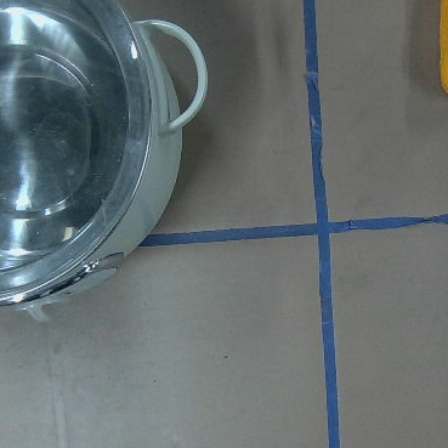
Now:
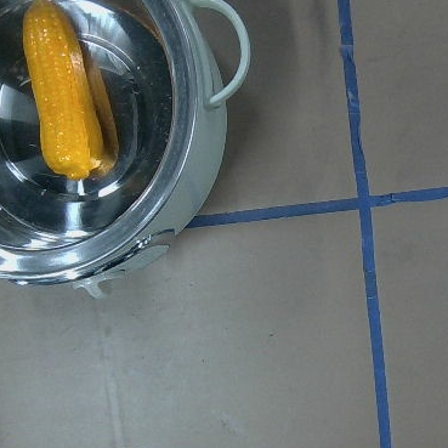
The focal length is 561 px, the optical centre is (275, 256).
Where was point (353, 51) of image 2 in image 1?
[318, 79]
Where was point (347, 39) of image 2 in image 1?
[312, 66]
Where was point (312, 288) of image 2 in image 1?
[267, 311]
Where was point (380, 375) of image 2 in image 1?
[332, 399]
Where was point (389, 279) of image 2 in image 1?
[343, 305]
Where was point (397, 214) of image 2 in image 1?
[354, 241]
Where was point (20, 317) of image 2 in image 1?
out of view
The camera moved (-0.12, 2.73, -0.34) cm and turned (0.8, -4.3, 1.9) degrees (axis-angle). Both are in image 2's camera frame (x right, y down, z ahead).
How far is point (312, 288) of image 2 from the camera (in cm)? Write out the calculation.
In image 1: (267, 311)
Lens distortion: small
Without the rotation = (267, 311) rotated by (-0.8, 4.3, -1.9) degrees = (311, 319)
Shift in y = 319 - 288 = 31 px
Pixels from centre = 319 - 256 = 63 px
Depth = (focal length · move down - pixels from centre · move ahead) / shift = (561 · 2.73 - 63 · (-0.34)) / 31 = (1531.53 - (-21.42)) / 31 = 1552.95 / 31 = 50.1 cm
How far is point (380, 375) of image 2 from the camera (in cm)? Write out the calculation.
In image 1: (332, 399)
Lens distortion: small
Without the rotation = (332, 399) rotated by (-0.8, 4.3, -1.9) degrees = (380, 406)
Shift in y = 406 - 375 = 31 px
Pixels from centre = 406 - 256 = 150 px
Depth = (focal length · move down - pixels from centre · move ahead) / shift = (561 · 2.73 - 150 · (-0.34)) / 31 = (1531.53 - (-51)) / 31 = 1582.53 / 31 = 51.0 cm
